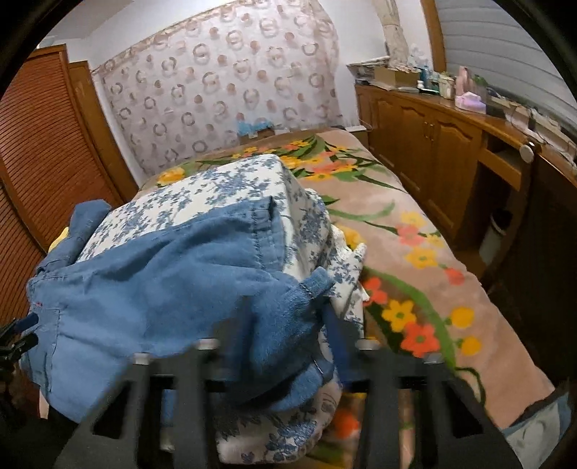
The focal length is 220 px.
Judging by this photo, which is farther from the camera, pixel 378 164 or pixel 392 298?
pixel 378 164

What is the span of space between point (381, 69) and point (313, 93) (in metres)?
0.693

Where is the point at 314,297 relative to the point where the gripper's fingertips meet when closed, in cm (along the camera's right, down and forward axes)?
(1.3, -1.1, -1.9)

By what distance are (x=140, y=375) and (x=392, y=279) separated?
470mm

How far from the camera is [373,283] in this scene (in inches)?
17.41

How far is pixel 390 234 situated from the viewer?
0.536m

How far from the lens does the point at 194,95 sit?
1572 mm

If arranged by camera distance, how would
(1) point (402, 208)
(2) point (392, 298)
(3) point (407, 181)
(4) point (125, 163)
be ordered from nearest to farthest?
(2) point (392, 298)
(1) point (402, 208)
(3) point (407, 181)
(4) point (125, 163)

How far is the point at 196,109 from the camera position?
1670 mm

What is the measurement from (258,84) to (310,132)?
835mm

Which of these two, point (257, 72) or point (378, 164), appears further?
point (257, 72)

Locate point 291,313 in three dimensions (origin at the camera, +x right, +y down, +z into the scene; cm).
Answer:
(0.2, 3.3, 10.7)

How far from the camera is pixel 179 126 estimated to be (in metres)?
1.745

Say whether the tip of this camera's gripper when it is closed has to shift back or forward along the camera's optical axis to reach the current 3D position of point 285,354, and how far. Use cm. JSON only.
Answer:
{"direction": "back", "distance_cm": 2.7}

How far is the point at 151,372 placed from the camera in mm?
61

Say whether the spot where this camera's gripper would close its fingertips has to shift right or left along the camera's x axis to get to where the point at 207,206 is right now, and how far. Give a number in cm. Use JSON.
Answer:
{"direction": "left", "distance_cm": 12.6}

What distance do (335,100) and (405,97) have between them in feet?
2.865

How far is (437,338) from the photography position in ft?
1.044

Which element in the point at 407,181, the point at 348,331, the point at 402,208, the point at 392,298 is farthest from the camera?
the point at 407,181

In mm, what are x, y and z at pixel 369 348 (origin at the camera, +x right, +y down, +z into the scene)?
(32, 39, 75)

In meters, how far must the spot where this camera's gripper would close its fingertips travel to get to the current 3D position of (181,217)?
0.279

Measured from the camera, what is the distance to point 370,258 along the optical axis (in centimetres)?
49.2

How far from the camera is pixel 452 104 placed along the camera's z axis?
74.8cm

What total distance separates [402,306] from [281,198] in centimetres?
30.9

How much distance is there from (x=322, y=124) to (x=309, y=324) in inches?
84.88

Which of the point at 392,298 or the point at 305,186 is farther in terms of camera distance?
the point at 305,186

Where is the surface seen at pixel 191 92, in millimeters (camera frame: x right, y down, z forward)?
(-866, -1409, 1550)
